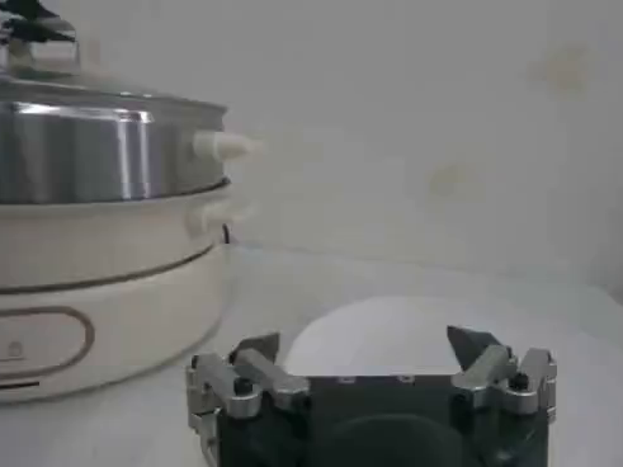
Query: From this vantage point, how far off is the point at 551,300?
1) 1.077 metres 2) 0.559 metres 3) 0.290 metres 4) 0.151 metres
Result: 2) 0.559 metres
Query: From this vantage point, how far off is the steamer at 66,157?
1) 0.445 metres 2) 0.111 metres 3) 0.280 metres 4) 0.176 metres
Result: 3) 0.280 metres
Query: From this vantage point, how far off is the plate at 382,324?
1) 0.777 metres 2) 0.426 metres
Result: 2) 0.426 metres
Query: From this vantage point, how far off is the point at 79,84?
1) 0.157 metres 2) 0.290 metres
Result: 2) 0.290 metres
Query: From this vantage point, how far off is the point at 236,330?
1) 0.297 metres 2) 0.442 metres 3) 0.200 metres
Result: 2) 0.442 metres
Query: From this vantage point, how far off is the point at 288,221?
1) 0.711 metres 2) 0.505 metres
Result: 1) 0.711 metres
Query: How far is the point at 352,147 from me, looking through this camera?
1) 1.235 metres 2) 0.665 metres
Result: 2) 0.665 metres
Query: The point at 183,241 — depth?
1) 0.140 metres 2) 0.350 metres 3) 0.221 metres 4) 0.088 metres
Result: 2) 0.350 metres
